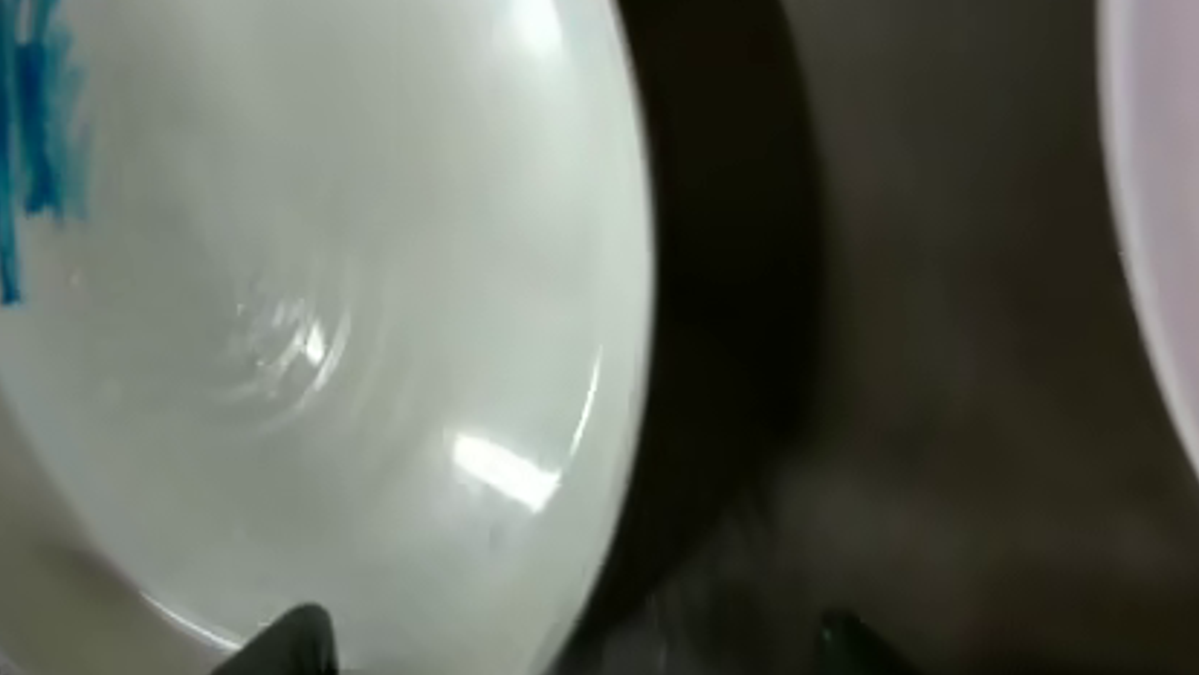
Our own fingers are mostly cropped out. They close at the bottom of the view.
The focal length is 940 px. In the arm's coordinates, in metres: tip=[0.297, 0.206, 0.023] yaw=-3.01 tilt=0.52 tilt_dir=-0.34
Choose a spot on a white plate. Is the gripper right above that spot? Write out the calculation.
White plate: pixel (198, 88)
Spot straight below the gripper: (690, 525)
Gap right in the image ≈ -0.087 m
Gap up in the image ≈ 0.057 m
Image right, in the arm's axes = (cos(yaw), sin(yaw)) = (cos(-3.01), sin(-3.01)) = (-0.991, -0.131)
Image up, in the arm's axes = (-sin(yaw), cos(yaw)) = (0.131, -0.991)
Move = gap right * image right + gap up * image up = -0.087 * (-0.991, -0.131) + 0.057 * (0.131, -0.991) = (0.094, -0.045) m
Target = tip + move = (0.297, 0.206) + (0.094, -0.045) = (0.391, 0.161) m
Length of the move = sqrt(0.094^2 + (-0.045)^2) = 0.104 m
Lined up (within 0.02 m)? 0.104 >= 0.02, so no
